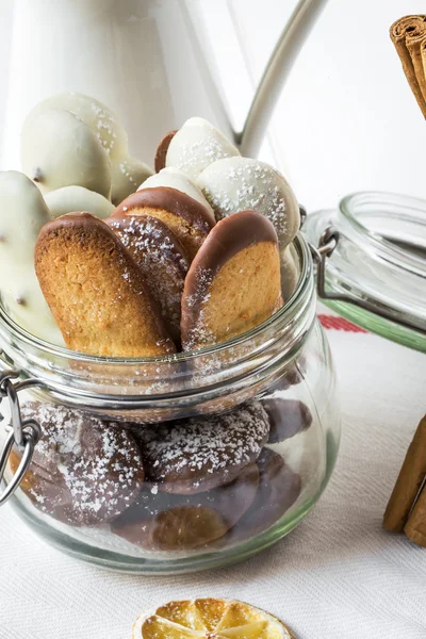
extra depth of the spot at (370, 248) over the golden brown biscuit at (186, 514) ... 13cm.
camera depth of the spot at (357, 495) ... 42cm.
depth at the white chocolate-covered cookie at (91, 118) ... 40cm.
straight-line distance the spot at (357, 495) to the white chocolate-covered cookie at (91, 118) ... 16cm.
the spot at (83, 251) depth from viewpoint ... 34cm.
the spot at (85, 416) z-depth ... 37cm.
